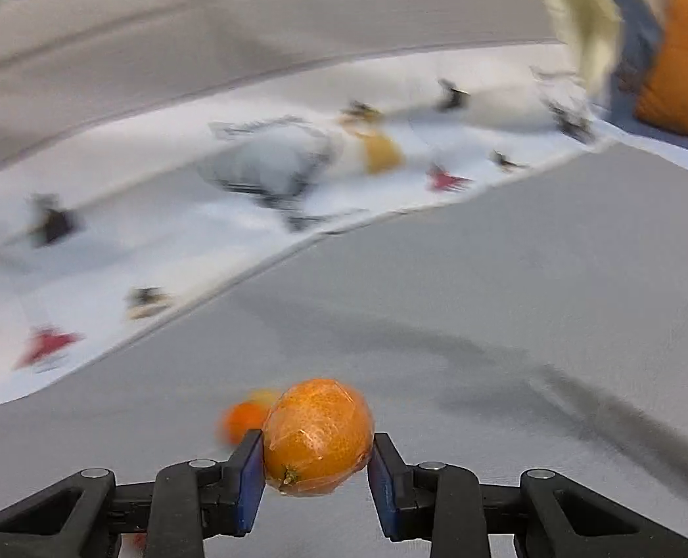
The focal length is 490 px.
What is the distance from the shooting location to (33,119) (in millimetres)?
500

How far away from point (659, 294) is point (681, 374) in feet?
0.410

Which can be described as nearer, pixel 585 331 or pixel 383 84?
pixel 585 331

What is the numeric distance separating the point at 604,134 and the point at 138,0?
893mm

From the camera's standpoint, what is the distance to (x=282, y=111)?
647mm

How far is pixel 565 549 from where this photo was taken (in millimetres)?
60

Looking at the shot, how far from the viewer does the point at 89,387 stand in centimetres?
44.2

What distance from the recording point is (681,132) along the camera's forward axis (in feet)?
3.016

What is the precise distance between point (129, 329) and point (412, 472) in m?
0.493

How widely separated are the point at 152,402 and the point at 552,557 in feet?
1.357

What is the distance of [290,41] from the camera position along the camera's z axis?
635 mm

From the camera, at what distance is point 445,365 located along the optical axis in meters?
0.393

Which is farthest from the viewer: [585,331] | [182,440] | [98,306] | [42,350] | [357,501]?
[98,306]

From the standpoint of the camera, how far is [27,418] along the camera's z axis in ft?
1.335

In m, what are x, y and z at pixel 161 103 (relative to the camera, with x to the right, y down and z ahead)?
(-0.230, -0.231, 0.574)

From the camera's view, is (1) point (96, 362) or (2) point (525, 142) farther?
(2) point (525, 142)

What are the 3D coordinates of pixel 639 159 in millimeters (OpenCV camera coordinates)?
(554, -237, 785)

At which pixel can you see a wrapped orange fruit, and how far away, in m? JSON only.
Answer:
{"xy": [319, 436], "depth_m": 0.125}
